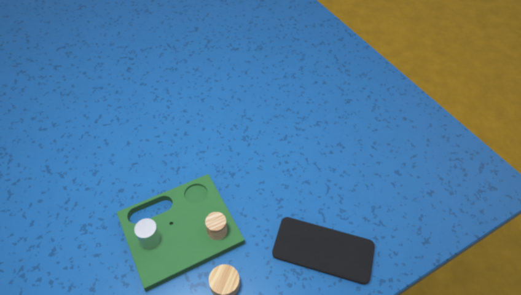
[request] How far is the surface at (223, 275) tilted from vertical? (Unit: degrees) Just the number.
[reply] 90
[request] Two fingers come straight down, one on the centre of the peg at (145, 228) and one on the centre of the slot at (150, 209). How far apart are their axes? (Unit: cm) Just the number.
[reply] 5.3
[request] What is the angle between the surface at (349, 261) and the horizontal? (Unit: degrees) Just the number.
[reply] 0
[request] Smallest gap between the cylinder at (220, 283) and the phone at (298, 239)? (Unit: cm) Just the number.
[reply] 6.0
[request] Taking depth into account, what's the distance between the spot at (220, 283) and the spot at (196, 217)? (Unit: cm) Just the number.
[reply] 11.4
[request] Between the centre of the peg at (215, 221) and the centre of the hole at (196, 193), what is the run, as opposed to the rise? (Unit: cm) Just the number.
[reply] 7.6
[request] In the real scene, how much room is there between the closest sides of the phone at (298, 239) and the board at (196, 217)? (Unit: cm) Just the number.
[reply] 4.3
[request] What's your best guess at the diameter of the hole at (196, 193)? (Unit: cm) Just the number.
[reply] 3.8
